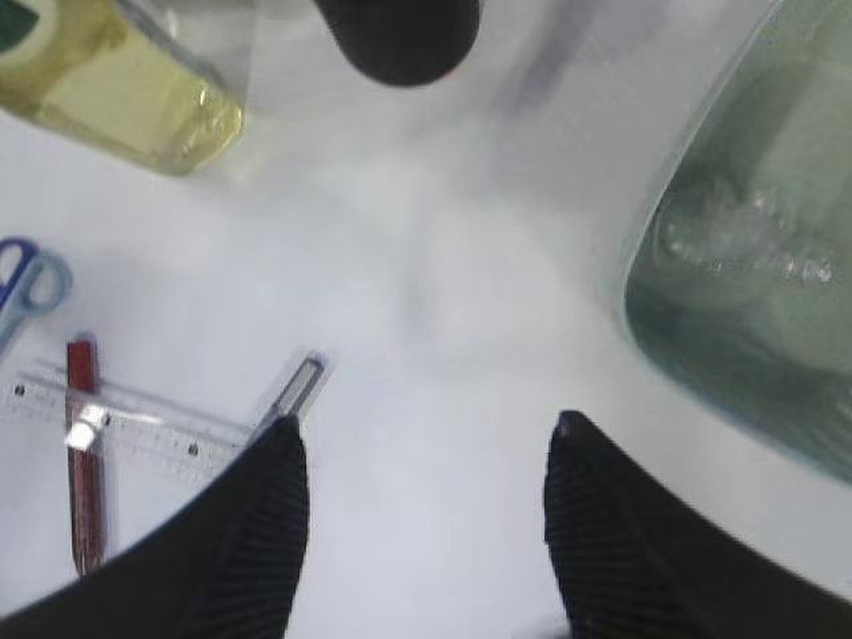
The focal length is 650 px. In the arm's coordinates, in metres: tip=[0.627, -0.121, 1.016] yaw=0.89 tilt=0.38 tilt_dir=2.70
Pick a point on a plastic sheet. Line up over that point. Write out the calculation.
Plastic sheet: pixel (732, 240)
Going straight down, the gripper lands at: (454, 315)
Offset right in the image ≈ 0.140 m
Offset up in the image ≈ 0.038 m
Image right, in the arm's axes = (cos(yaw), sin(yaw)) = (cos(0.89), sin(0.89)) = (0.629, 0.777)
Image up, in the arm's axes = (-sin(yaw), cos(yaw)) = (-0.777, 0.629)
Move = offset right * image right + offset up * image up = 0.140 * (0.629, 0.777) + 0.038 * (-0.777, 0.629) = (0.059, 0.133) m
New position = tip + move = (0.627, -0.121) + (0.059, 0.133) = (0.686, 0.012) m
Distance to move = sqrt(0.059^2 + 0.133^2) = 0.145 m
Lined up before the move (within 0.02 m)? 0.145 >= 0.02, so no
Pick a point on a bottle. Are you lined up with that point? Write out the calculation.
Bottle: pixel (121, 93)
Going straight down, the gripper lands at: (454, 315)
Offset right in the image ≈ -0.133 m
Offset up in the image ≈ 0.099 m
Image right, in the arm's axes = (cos(yaw), sin(yaw)) = (cos(0.89), sin(0.89)) = (0.629, 0.777)
Image up, in the arm's axes = (-sin(yaw), cos(yaw)) = (-0.777, 0.629)
Move = offset right * image right + offset up * image up = -0.133 * (0.629, 0.777) + 0.099 * (-0.777, 0.629) = (-0.161, -0.041) m
New position = tip + move = (0.627, -0.121) + (-0.161, -0.041) = (0.466, -0.162) m
Distance to move = sqrt((-0.161)^2 + (-0.041)^2) = 0.166 m
Lined up (within 0.02 m)? 0.166 >= 0.02, so no
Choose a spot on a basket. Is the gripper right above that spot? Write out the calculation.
Basket: pixel (759, 266)
Going straight down, the gripper lands at: (454, 315)
Offset right in the image ≈ 0.153 m
Offset up in the image ≈ 0.025 m
Image right, in the arm's axes = (cos(yaw), sin(yaw)) = (cos(0.89), sin(0.89)) = (0.629, 0.777)
Image up, in the arm's axes = (-sin(yaw), cos(yaw)) = (-0.777, 0.629)
Move = offset right * image right + offset up * image up = 0.153 * (0.629, 0.777) + 0.025 * (-0.777, 0.629) = (0.077, 0.135) m
New position = tip + move = (0.627, -0.121) + (0.077, 0.135) = (0.704, 0.014) m
Distance to move = sqrt(0.077^2 + 0.135^2) = 0.155 m
Lined up (within 0.02 m)? 0.155 >= 0.02, so no
